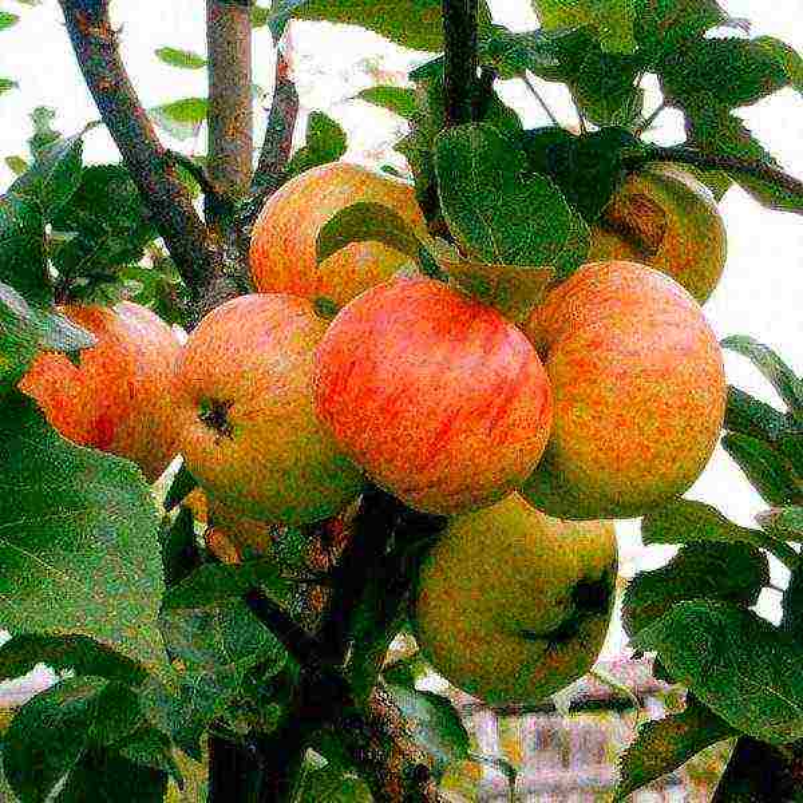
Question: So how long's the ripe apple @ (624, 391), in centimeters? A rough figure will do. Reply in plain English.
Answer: 7 centimetres end to end.

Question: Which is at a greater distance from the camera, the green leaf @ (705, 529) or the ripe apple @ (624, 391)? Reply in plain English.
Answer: The green leaf, I'd say.

